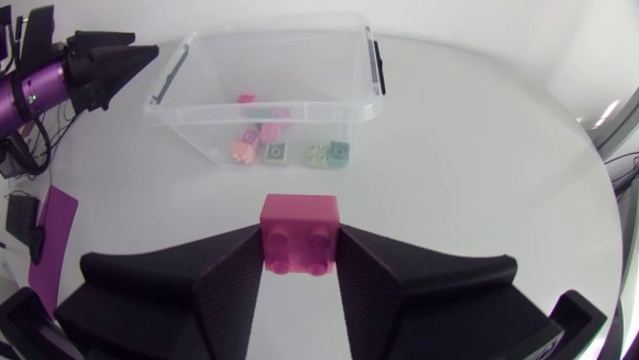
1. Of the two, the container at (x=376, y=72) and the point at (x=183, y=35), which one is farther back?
point at (x=183, y=35)
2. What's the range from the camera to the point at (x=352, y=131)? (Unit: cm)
29
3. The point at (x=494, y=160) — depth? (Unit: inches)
15
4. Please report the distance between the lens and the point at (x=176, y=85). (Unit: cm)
30
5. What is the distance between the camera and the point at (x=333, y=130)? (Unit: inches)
11
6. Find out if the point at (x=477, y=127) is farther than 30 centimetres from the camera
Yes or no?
yes
